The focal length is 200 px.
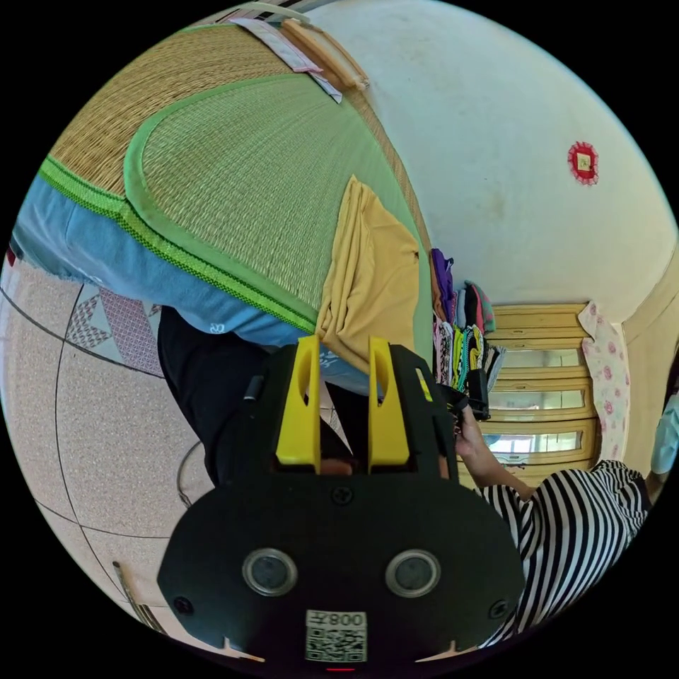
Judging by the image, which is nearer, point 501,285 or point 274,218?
point 274,218

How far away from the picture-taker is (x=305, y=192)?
268 mm

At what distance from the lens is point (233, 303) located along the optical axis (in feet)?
0.659

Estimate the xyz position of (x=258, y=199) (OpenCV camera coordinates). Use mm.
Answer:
(-103, -182, 195)

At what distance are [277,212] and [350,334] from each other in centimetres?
20.8

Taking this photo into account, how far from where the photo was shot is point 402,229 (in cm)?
54.9

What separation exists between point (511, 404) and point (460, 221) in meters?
1.974

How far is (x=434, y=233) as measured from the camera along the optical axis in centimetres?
133.6

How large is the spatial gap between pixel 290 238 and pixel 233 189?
0.100 m

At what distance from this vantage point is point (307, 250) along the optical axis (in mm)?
272

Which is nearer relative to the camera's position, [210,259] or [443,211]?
[210,259]

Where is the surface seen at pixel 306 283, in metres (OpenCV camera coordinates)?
(-0.049, -0.087, 0.267)

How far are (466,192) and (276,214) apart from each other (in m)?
1.409

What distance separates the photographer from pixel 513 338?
5.917 feet

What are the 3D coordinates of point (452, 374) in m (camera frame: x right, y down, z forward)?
(0.749, 0.192, 1.222)

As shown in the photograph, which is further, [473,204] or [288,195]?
[473,204]

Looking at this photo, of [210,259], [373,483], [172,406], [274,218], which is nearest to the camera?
[373,483]

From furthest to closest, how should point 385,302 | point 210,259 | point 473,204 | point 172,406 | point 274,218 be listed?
point 473,204 > point 172,406 > point 385,302 > point 274,218 > point 210,259

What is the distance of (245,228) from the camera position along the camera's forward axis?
184mm

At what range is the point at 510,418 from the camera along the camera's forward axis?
5.460 ft

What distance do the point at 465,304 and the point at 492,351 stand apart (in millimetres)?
539

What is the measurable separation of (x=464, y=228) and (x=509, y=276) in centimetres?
85.7

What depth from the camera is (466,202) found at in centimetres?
99.1
